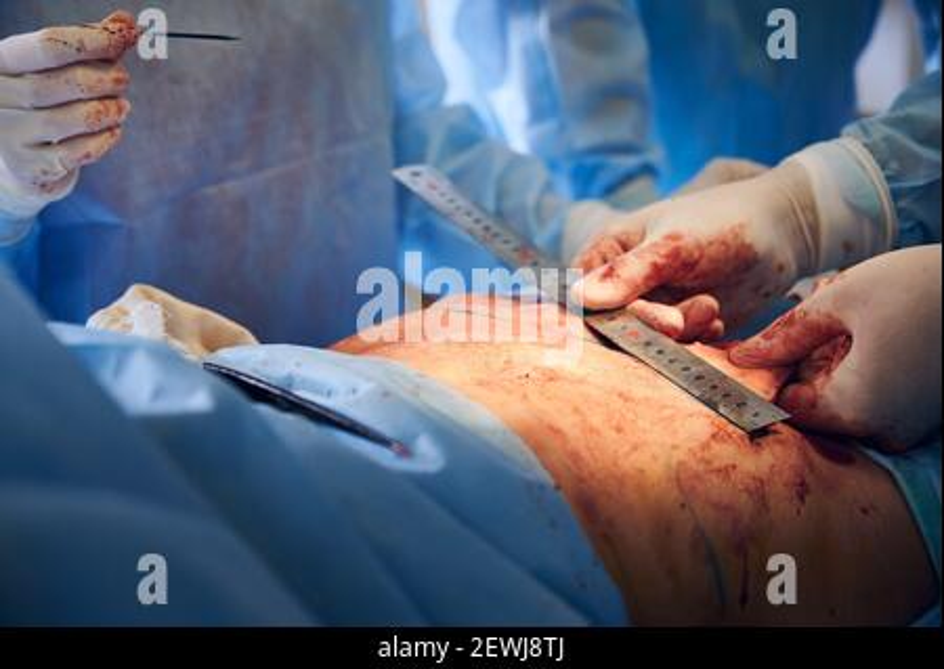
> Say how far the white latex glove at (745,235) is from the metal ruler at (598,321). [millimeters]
98
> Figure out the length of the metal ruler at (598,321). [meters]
0.207
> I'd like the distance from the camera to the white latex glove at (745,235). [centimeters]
82.7
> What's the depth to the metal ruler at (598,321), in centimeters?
78.3
